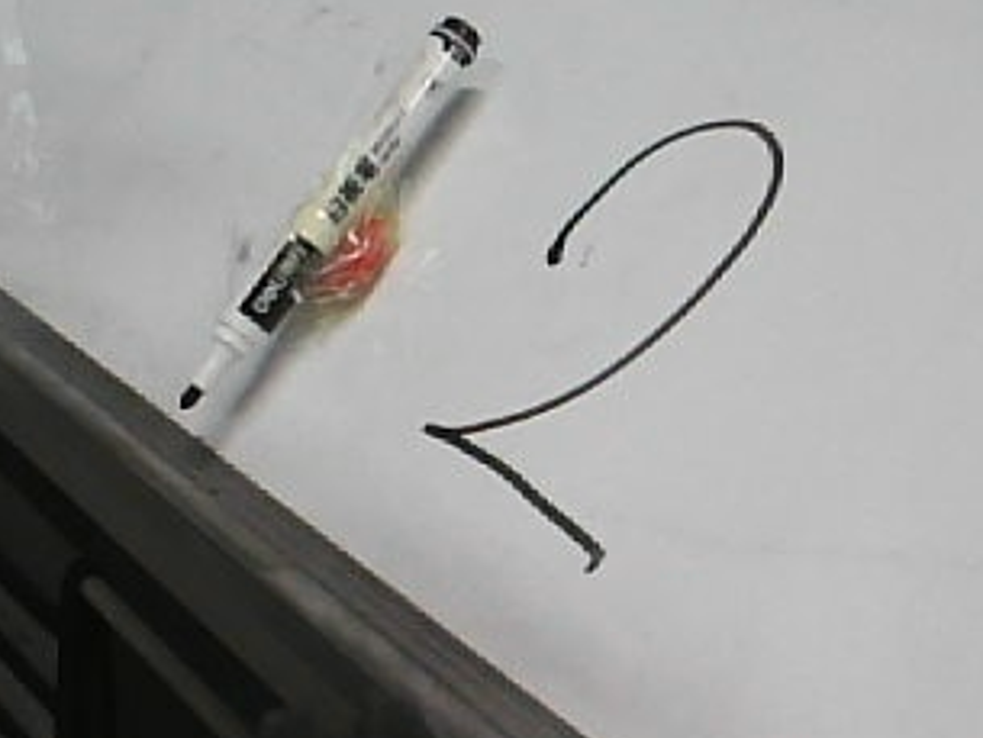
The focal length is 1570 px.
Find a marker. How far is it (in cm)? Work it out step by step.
Pixel: (372, 153)
Endpoints: (187, 407), (467, 25)
Apparent size = √((467 − 187)² + (407 − 25)²) = 474 px
Real size ≈ 13.6 cm
Depth = focal length × real size ÷ apparent size = 1570 × 13.6 ÷ 474 = 45.0 cm
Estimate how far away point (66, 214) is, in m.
0.584
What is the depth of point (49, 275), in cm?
56.8
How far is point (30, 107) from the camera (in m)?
0.646
